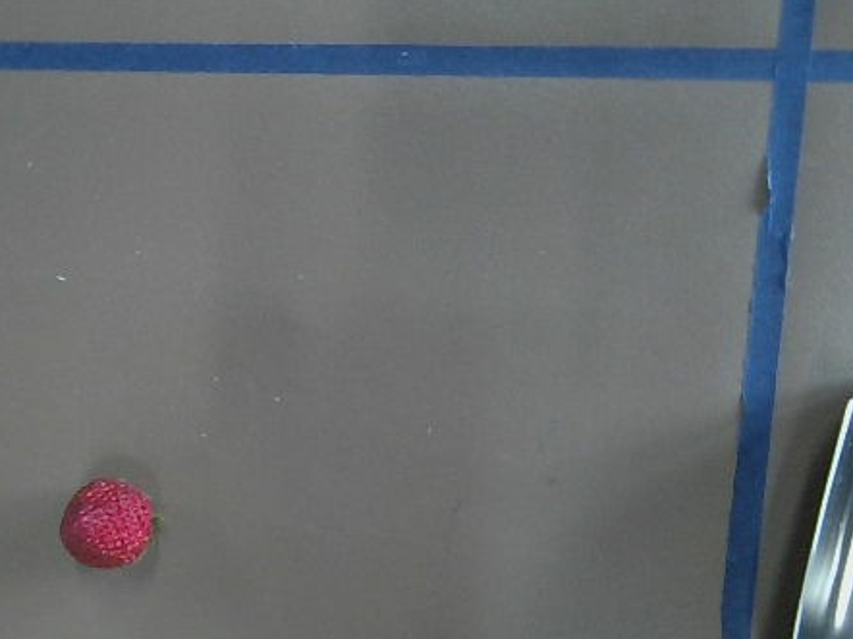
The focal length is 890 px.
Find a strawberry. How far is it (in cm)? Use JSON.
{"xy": [110, 514], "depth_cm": 29.7}
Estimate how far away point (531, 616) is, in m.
0.300
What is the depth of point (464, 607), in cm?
30.4
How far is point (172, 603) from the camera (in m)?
0.320
